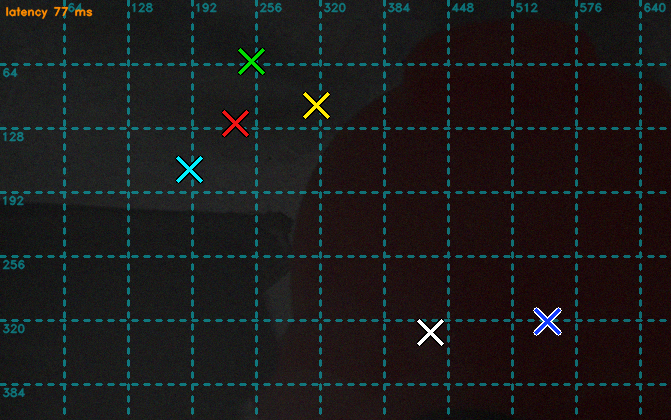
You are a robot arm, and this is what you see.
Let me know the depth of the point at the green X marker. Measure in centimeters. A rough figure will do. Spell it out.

twenty centimetres

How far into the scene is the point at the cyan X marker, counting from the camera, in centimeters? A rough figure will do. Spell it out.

twenty-three centimetres

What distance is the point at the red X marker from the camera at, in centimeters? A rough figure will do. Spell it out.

twenty-one centimetres

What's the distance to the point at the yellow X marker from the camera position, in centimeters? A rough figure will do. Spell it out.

nineteen centimetres

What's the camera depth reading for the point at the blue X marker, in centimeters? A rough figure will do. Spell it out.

seven centimetres

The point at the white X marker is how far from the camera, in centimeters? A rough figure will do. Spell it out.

eight centimetres

